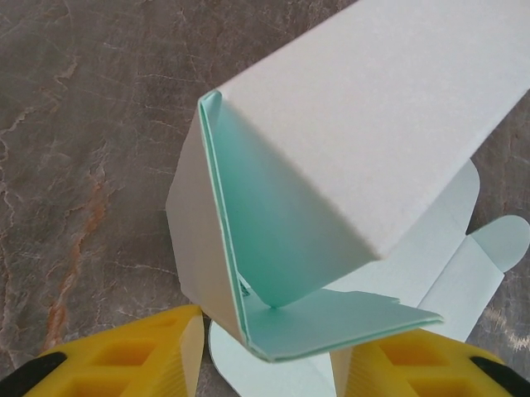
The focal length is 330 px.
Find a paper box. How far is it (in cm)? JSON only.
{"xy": [320, 153], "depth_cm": 5.4}
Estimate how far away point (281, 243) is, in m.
0.067
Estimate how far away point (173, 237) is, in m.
0.142
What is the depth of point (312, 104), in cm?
5.6
